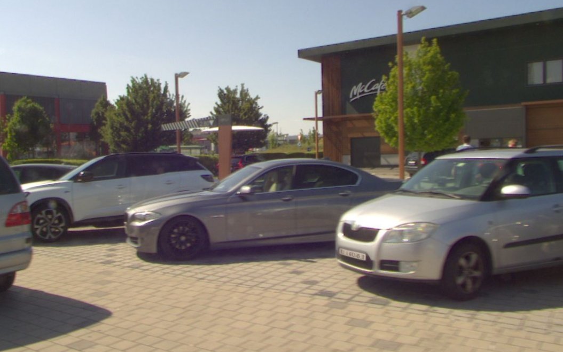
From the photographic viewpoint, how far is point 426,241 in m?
5.43

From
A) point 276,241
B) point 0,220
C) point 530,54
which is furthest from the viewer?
point 530,54

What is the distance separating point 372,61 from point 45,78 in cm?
4627

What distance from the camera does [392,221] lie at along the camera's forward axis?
5.59 m

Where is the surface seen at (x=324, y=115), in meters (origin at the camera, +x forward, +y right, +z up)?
(43.40, 3.35, 4.73)

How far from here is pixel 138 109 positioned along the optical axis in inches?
1225

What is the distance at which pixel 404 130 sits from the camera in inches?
695

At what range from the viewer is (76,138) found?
71.2 metres

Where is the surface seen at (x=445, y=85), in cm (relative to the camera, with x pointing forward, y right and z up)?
(1847, 543, 294)

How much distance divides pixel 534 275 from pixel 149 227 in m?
5.04

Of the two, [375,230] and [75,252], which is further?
[75,252]

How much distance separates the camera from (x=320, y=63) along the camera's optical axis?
43271 mm

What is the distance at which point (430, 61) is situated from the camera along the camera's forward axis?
1859 centimetres

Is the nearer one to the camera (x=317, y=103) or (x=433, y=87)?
(x=433, y=87)

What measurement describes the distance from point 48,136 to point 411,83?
60.3m

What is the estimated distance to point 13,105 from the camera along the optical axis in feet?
205

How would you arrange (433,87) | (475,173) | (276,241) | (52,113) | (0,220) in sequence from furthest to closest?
(52,113)
(433,87)
(276,241)
(475,173)
(0,220)

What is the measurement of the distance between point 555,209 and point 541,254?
50 centimetres

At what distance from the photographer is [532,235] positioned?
595 centimetres

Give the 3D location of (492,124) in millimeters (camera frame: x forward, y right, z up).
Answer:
(36319, 13597, 3255)

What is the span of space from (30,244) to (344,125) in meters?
38.2

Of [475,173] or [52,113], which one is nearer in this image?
[475,173]

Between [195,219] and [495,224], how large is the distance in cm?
402
